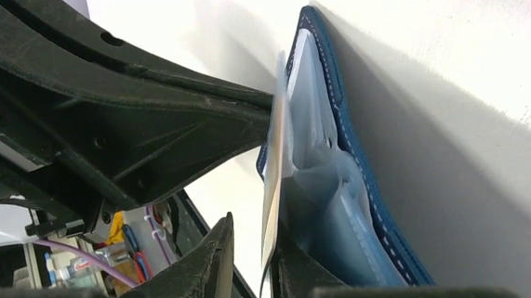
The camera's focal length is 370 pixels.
Compared with the jaws, the card holder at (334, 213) is off to the right.
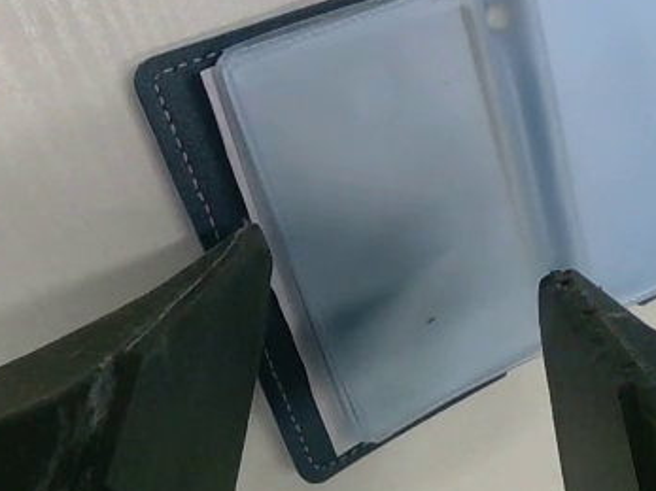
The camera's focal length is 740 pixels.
Compared with the jaws, the card holder at (518, 110) is off to the right.
